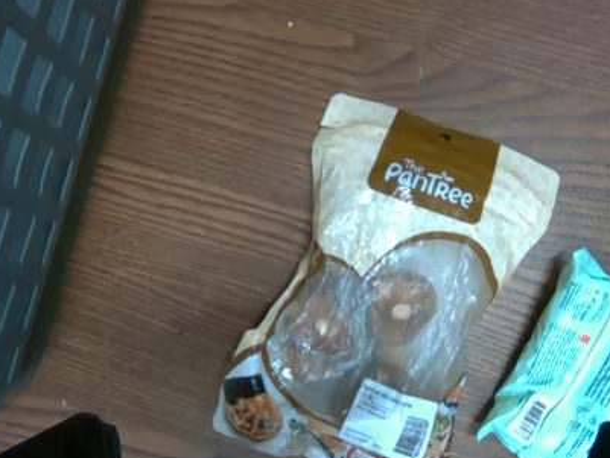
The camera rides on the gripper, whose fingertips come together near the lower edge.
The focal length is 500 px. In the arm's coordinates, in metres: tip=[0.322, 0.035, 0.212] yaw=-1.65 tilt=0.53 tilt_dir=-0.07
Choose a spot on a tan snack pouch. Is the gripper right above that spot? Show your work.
Tan snack pouch: pixel (341, 391)
Where the gripper would land: (347, 353)
Gap right in the image ≈ -0.003 m
Gap up in the image ≈ -0.021 m
Image right, in the arm's axes = (cos(yaw), sin(yaw)) = (cos(-1.65), sin(-1.65)) = (-0.079, -0.997)
Image up, in the arm's axes = (-sin(yaw), cos(yaw)) = (0.997, -0.079)
Move = gap right * image right + gap up * image up = -0.003 * (-0.079, -0.997) + (-0.021) * (0.997, -0.079) = (-0.021, 0.005) m
Goal = tip + move = (0.322, 0.035) + (-0.021, 0.005) = (0.301, 0.040) m
Length of the move = sqrt((-0.021)^2 + 0.005^2) = 0.022 m
Lined up (within 0.02 m)? 0.022 >= 0.02, so no
